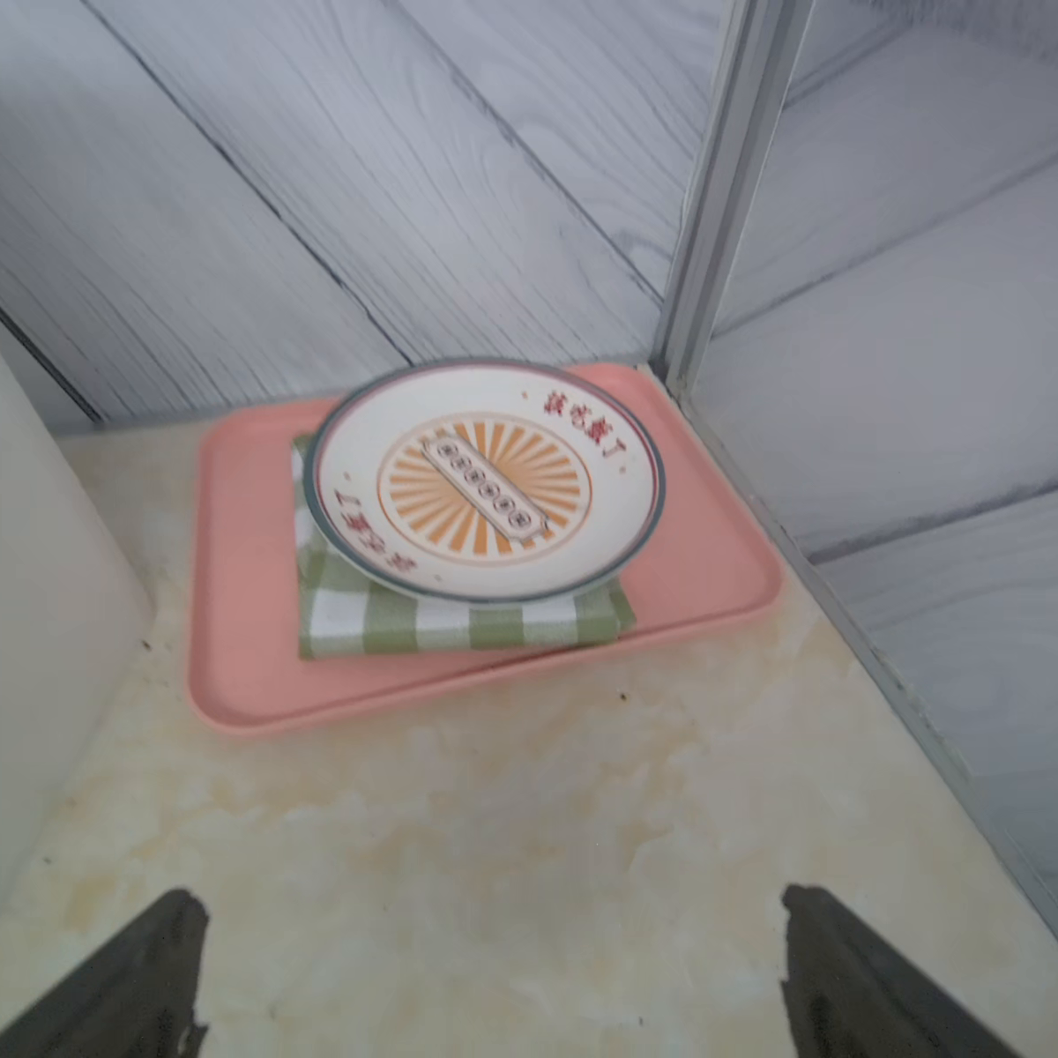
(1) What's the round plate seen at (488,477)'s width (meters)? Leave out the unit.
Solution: 0.186
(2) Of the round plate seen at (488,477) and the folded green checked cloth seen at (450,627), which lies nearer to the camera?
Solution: folded green checked cloth
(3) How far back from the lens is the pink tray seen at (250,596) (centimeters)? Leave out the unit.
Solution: 29.9
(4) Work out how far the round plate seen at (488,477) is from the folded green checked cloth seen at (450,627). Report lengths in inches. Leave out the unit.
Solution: 3.6
